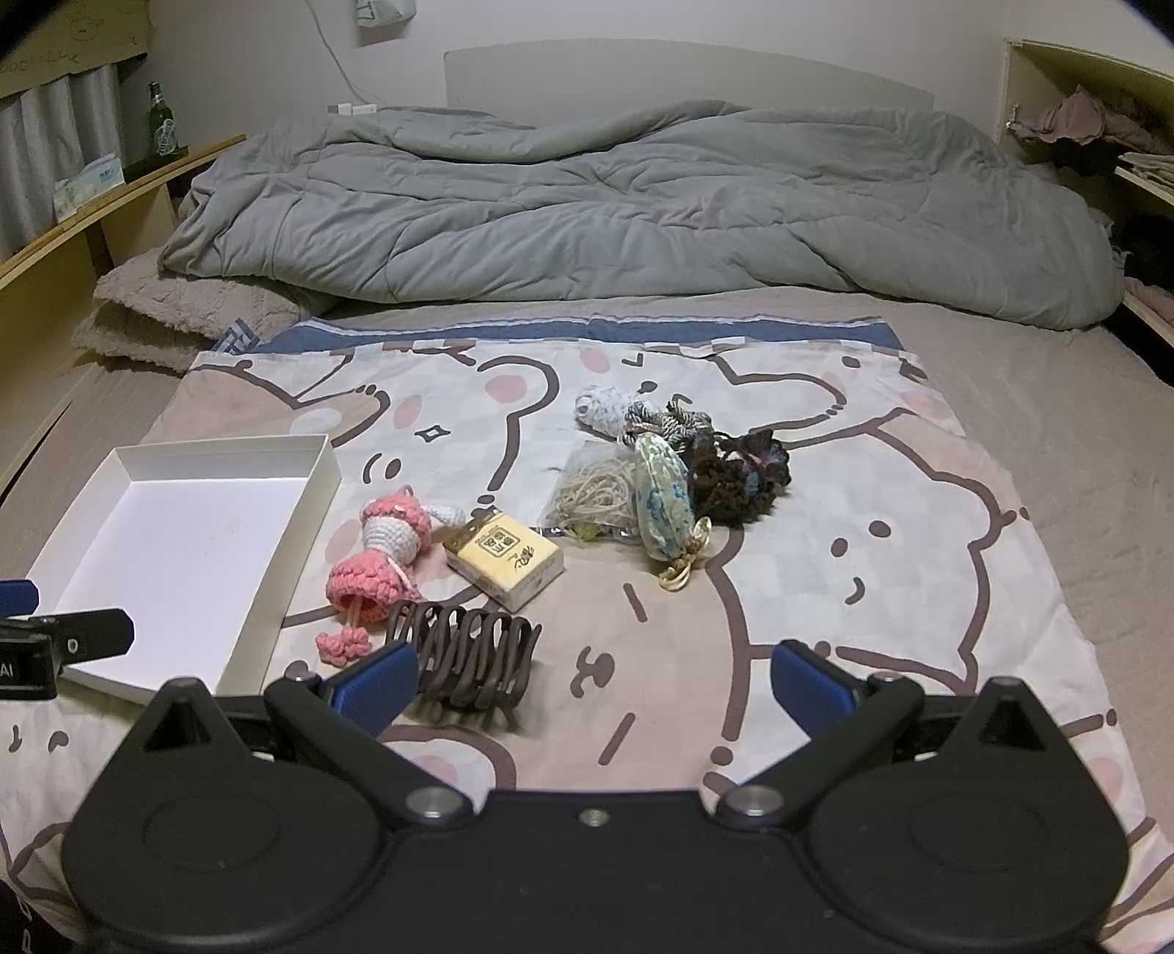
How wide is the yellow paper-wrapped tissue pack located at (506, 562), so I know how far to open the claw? 7.2 cm.
